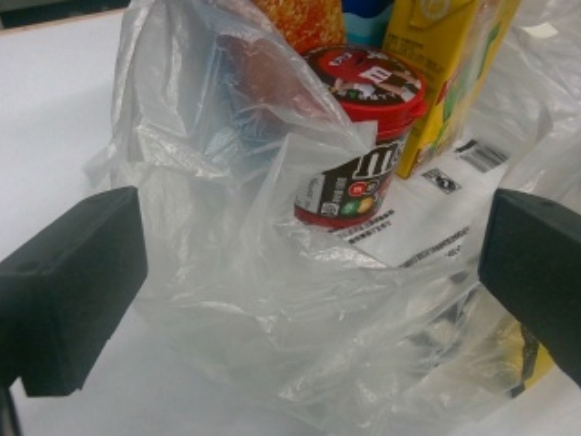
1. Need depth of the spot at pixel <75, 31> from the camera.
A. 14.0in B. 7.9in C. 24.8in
A
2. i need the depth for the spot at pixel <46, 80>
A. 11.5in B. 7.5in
A
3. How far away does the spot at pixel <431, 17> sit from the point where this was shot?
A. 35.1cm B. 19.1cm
B
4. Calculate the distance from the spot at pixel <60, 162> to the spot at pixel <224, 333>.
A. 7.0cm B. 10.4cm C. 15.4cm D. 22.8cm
C
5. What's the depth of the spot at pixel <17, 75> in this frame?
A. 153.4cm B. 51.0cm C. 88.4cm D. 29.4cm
D
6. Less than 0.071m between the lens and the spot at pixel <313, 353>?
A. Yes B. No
B
